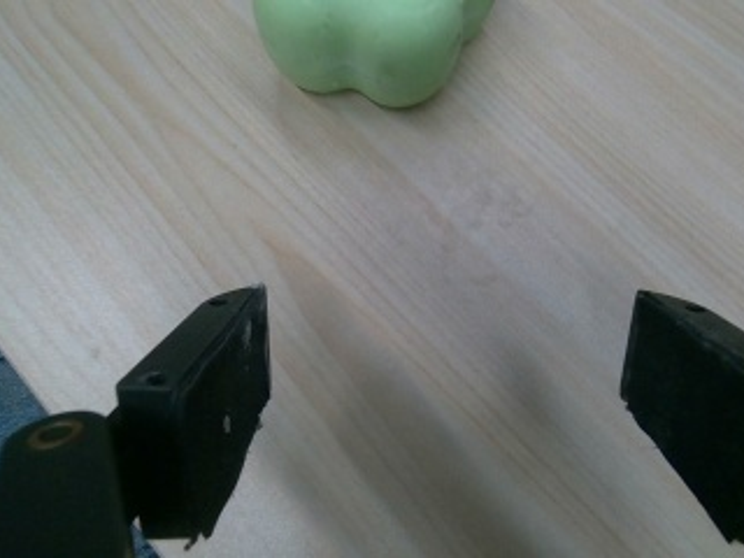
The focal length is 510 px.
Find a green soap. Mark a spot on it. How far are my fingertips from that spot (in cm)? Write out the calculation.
Where the fingertips would meet: at (436, 308), depth: about 11.2 cm
Green soap: at (377, 47), depth: about 11.5 cm
Ahead = object depth - fingertip depth = 11.5 - 11.2 = 0.3 cm
Right of the fingertips: about -1.3 cm
Down from the fingertips: about -5.9 cm
Straight-line distance = sqrt(ahead^2 + right^2 + down^2) = sqrt(0.3^2 + (-1.3)^2 + (-5.9)^2) = 6.0 cm
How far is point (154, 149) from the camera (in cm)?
14.0
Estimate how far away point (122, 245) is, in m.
0.134
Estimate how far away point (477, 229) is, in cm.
13.7
